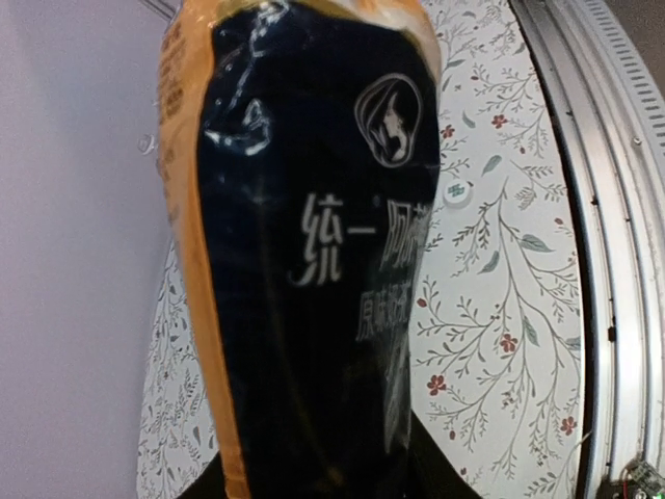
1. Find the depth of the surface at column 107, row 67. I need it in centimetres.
roughly 61.9 centimetres
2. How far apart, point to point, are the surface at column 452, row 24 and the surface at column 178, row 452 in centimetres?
roughly 80.3 centimetres
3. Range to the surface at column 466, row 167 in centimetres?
roughly 35.7 centimetres
